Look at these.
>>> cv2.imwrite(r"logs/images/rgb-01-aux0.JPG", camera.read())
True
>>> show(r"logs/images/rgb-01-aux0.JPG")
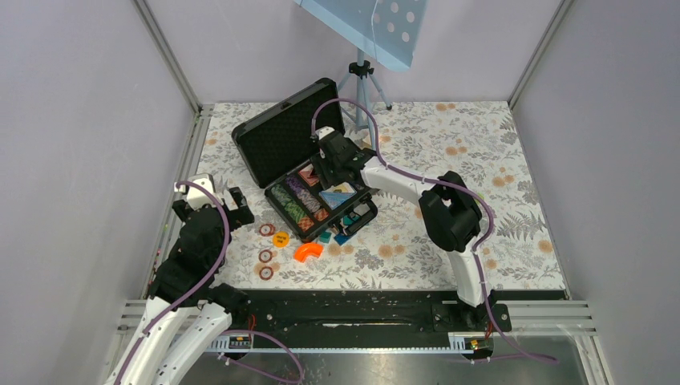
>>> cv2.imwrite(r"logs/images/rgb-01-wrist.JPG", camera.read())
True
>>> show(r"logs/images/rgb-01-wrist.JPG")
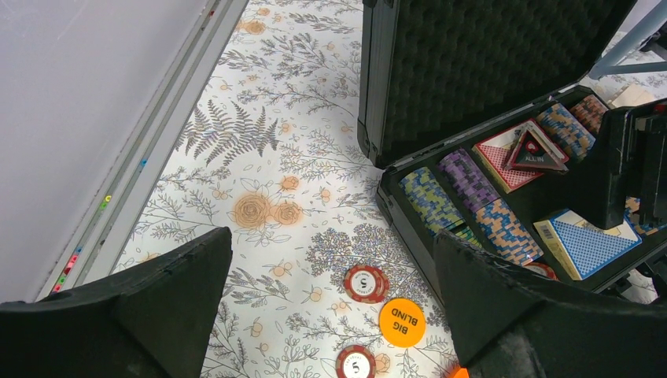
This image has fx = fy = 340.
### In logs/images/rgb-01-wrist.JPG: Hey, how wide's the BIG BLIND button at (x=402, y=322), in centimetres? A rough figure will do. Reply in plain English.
5 cm

